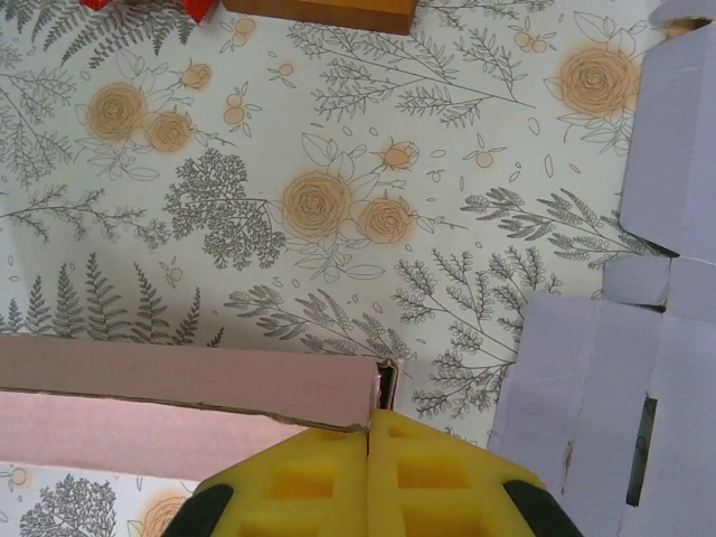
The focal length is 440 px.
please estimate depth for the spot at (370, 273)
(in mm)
Looks like 241 millimeters.
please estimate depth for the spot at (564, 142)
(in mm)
Looks like 240 millimeters.
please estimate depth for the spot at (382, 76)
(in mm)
Looks like 259 millimeters.
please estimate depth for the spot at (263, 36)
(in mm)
Looks like 273 millimeters.
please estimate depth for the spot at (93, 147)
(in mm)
Looks like 275 millimeters.
